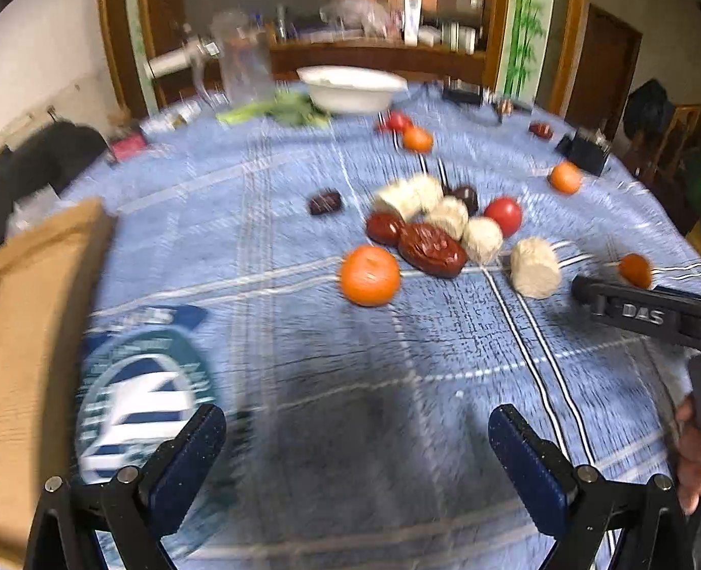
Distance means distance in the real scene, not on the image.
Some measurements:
distance from point (x=367, y=348) to point (x=581, y=280) is roughly 14.8 cm
Point (x=581, y=280) appears at a camera distance of 16.4 cm.
Point (x=531, y=246) and point (x=334, y=78) differ in depth, and the closer of them is point (x=531, y=246).
The distance between the lens and point (x=533, y=365) is 14.5 cm.
Point (x=553, y=451) appears at a camera distance of 6.5 cm.
Point (x=334, y=78) lies at a distance from point (x=553, y=451) of about 49.9 cm.
The estimated depth of point (x=345, y=352) from the camera is 15.2 cm.
The distance from the camera to point (x=367, y=348) is 15.3 cm.
